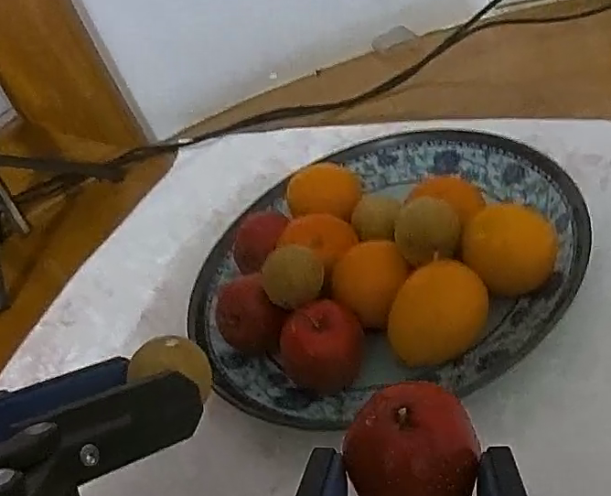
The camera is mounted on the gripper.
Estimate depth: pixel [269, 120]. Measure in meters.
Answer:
Around 0.434 m.
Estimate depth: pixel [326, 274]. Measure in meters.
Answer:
Around 0.220 m.
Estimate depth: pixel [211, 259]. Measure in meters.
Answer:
Around 0.277 m.
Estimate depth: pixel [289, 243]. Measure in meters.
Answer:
Around 0.231 m.
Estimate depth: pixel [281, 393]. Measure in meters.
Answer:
Around 0.210 m.
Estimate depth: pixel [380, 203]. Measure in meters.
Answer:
Around 0.247 m.
